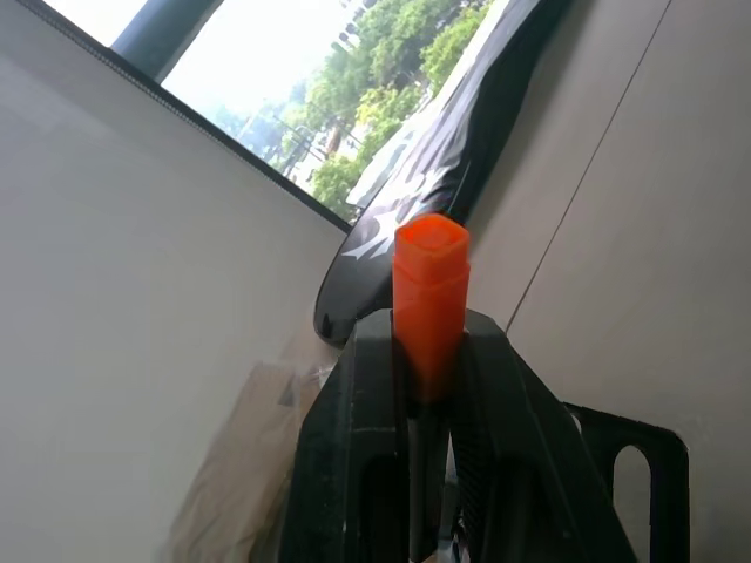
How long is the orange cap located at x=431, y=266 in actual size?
0.032 m.
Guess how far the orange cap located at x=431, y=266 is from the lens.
0.068 m.
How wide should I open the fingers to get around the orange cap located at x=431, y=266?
0.012 m.
